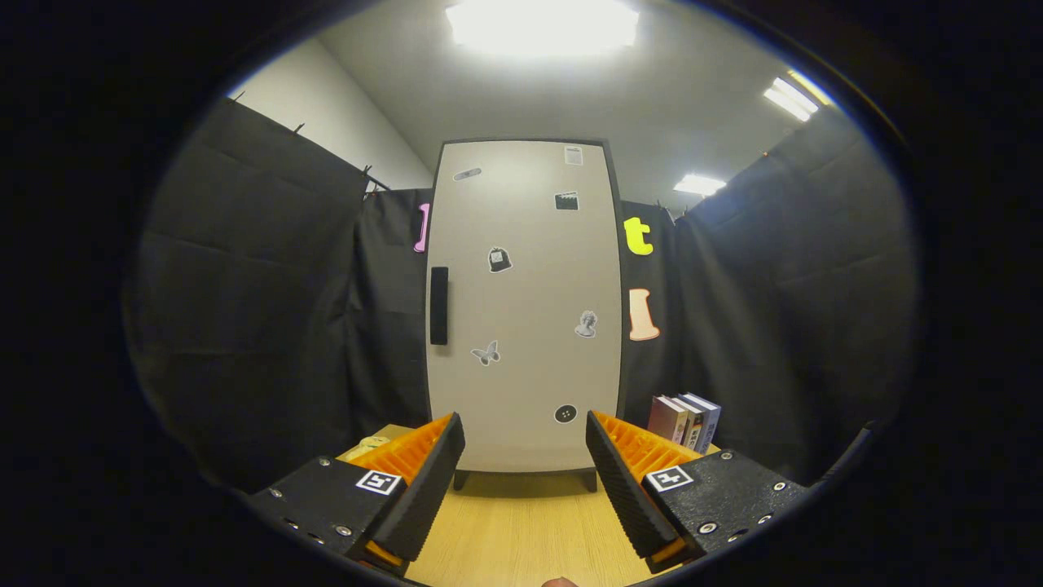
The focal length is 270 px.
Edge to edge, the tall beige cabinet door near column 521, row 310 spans 0.349 metres.
